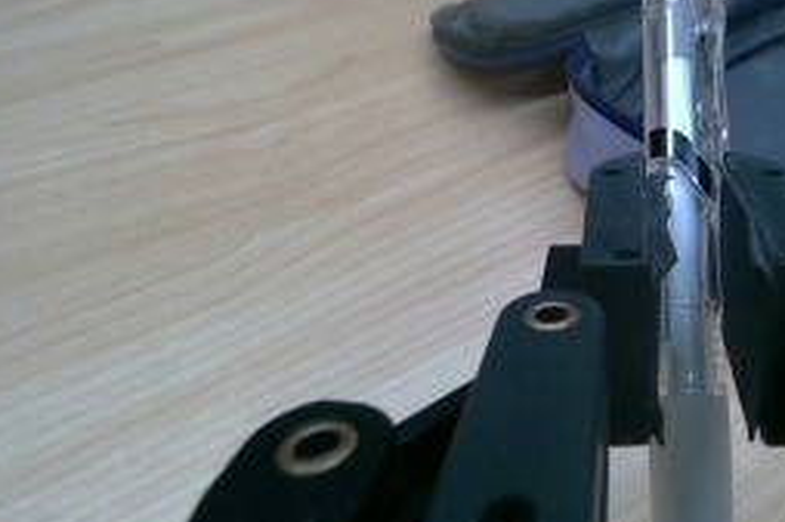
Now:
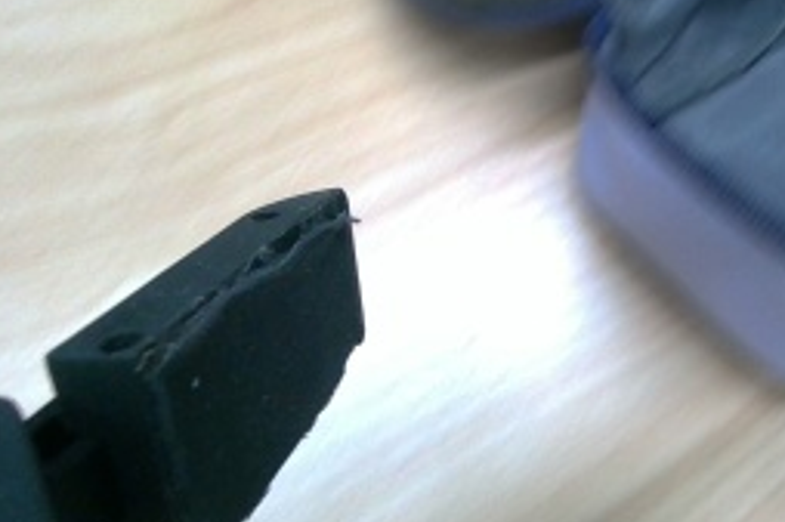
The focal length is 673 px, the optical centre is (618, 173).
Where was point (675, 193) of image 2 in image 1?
[624, 146]
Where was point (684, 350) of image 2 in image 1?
hidden
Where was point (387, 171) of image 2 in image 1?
[435, 168]
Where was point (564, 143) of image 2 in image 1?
[562, 147]
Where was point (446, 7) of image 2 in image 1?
[476, 56]
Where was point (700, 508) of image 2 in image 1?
hidden
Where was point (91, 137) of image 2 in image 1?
[233, 155]
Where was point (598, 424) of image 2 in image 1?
hidden
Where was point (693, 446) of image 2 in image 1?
hidden
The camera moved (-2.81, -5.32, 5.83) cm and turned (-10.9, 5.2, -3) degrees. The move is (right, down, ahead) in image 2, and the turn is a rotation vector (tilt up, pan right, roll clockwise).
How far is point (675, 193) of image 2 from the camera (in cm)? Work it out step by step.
In image 1: (624, 146)
Lens distortion: small
Corrected for the turn = (624, 146) rotated by (10.9, -5.2, 3) degrees = (567, 14)
Shift in y = 14 − 193 = -179 px
Pixels from centre = 14 − 173 = -159 px
Depth = (focal length × move down − pixels from centre × move ahead) ÷ shift = (673 × (-5.32) − (-159) × 5.83) ÷ (-179) = (-3580.36 − (-926.97)) ÷ (-179) = -2653.39 ÷ (-179) = 14.8 cm
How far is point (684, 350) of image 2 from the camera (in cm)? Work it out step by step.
In image 1: hidden, so can't triangulate
Depth by eye ≈ 16.5 cm
